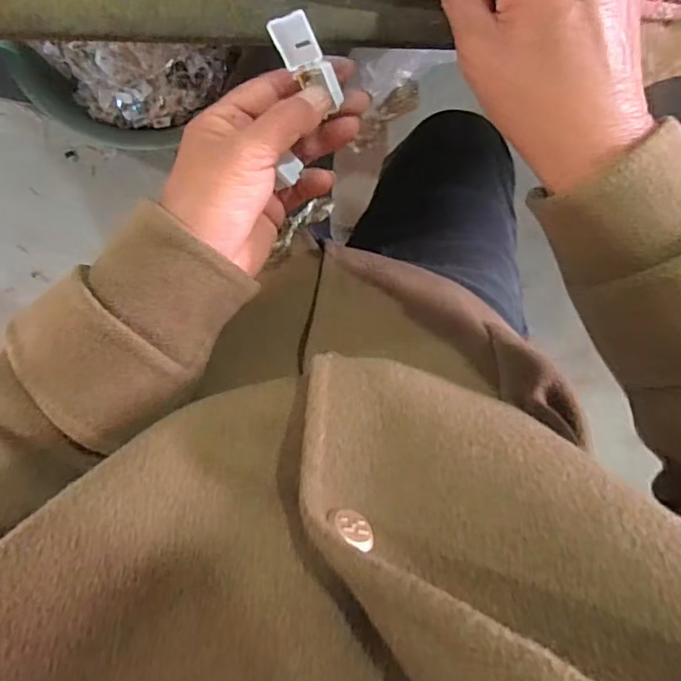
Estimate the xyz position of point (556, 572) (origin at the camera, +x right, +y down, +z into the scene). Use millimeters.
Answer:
(62, 66, 194)

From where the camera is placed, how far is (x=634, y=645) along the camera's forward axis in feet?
0.598

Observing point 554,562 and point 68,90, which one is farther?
point 68,90

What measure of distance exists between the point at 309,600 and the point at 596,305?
0.612 ft

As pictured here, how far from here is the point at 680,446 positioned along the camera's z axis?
291 millimetres

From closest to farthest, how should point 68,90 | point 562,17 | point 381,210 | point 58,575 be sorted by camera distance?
point 58,575 → point 562,17 → point 381,210 → point 68,90

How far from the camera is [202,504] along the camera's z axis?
0.214m

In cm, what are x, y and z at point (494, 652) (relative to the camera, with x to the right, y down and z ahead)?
(3.2, 6.7, 14.7)

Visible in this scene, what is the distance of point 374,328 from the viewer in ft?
1.135

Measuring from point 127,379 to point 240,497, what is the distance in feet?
0.258

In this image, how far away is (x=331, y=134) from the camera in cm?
28.9

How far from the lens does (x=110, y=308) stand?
0.246 meters

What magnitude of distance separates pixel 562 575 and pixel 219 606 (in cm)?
10.4

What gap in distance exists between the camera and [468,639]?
150 millimetres

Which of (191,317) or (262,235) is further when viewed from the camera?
(262,235)

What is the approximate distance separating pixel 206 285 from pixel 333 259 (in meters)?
0.142

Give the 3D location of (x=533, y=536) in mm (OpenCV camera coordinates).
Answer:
(59, 58, 201)

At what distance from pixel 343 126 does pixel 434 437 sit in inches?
6.35

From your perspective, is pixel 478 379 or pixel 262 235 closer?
pixel 262 235

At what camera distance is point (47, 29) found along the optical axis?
26.8cm

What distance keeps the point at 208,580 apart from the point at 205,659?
0.024 m

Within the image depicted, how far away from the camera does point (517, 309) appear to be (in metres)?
0.536

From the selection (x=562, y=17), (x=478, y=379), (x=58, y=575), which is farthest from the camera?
(x=478, y=379)
